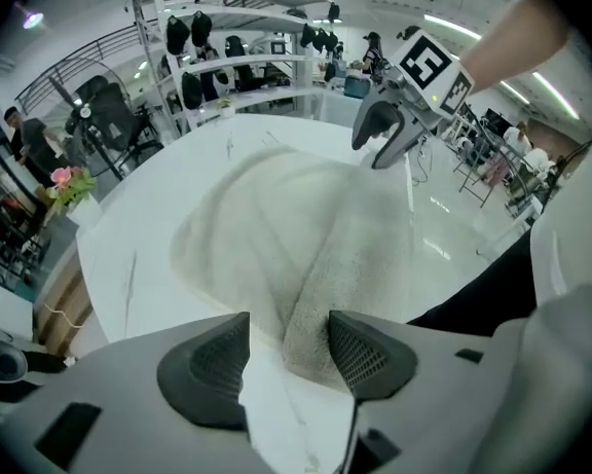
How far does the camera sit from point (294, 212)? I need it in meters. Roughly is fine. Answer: Point (294, 212) sits about 0.21 m away.
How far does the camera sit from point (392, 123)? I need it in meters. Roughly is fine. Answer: Point (392, 123) sits about 0.21 m away.
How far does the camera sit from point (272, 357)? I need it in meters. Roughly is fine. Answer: Point (272, 357) sits about 0.12 m away.
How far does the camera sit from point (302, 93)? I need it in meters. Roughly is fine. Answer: Point (302, 93) sits about 1.47 m away.
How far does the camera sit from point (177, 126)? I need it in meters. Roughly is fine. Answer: Point (177, 126) sits about 1.13 m away.
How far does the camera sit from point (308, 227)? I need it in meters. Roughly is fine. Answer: Point (308, 227) sits about 0.20 m away.
